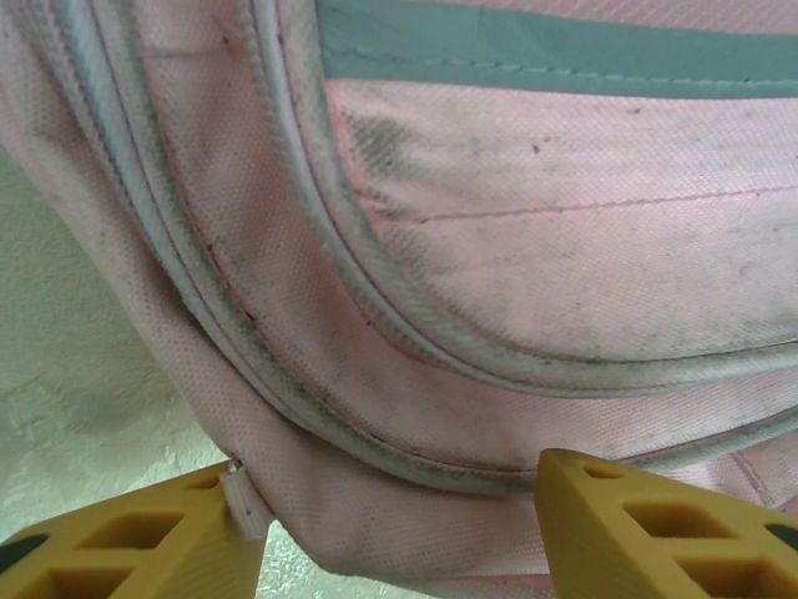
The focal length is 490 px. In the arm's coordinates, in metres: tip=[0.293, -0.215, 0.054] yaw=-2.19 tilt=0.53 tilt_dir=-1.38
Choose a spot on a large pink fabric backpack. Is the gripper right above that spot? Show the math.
Large pink fabric backpack: pixel (422, 242)
Spot straight below the gripper: (398, 473)
Gap right in the image ≈ 0.002 m
Gap up in the image ≈ 0.044 m
Image right, in the arm's axes = (cos(yaw), sin(yaw)) = (cos(-2.19), sin(-2.19)) = (-0.580, -0.814)
Image up, in the arm's axes = (-sin(yaw), cos(yaw)) = (0.814, -0.580)
Move = gap right * image right + gap up * image up = 0.002 * (-0.580, -0.814) + 0.044 * (0.814, -0.580) = (0.035, -0.027) m
Goal = tip + move = (0.293, -0.215) + (0.035, -0.027) = (0.328, -0.242) m
Length of the move = sqrt(0.035^2 + (-0.027)^2) = 0.044 m
Lined up (within 0.02 m)? 0.044 >= 0.02, so no
